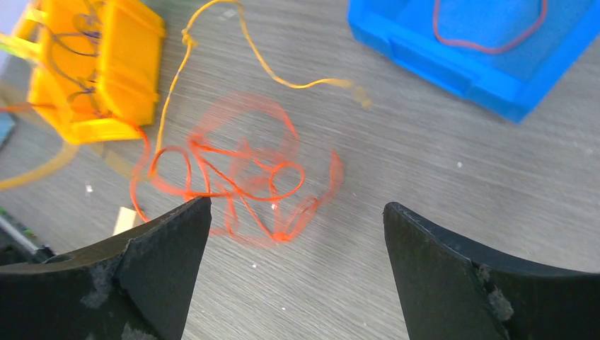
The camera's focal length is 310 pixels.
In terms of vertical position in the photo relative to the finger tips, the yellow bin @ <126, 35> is further up.
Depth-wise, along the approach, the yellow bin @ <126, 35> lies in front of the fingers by 10 in.
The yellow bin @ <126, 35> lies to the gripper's left.
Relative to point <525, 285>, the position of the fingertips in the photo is higher.
